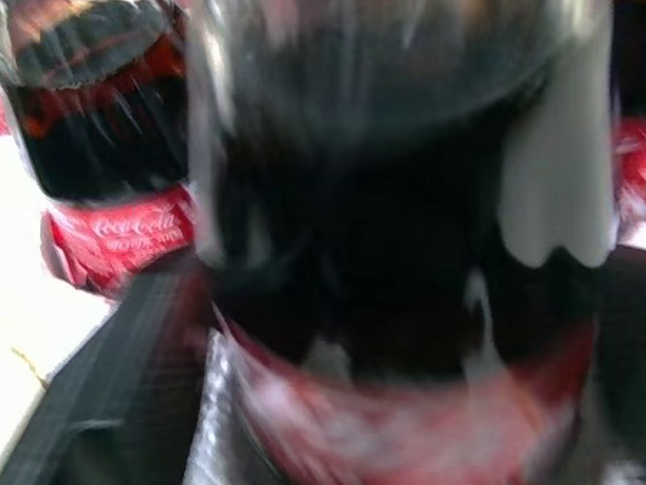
Estimate the camera's range to the point at column 288, row 479. Reply in plain English.
Answer: I'd estimate 0.074 m.
Estimate the camera's range to the point at column 53, row 179. Reply in plain English.
Answer: I'd estimate 0.107 m.
Measure the straight-line distance from the point at column 161, row 150 to the point at column 53, row 179. Reply in plain English.
Answer: Close to 0.022 m.
Where along the depth axis is the point at column 161, row 150, counting from the camera? Reply in plain English.
Answer: The depth is 0.107 m.
depth of the point at column 311, row 426
Reply in plain English.
Answer: That's 0.066 m.
What's the range from the camera to the point at column 281, row 359? Reply in plain English.
Answer: It's 0.066 m away.
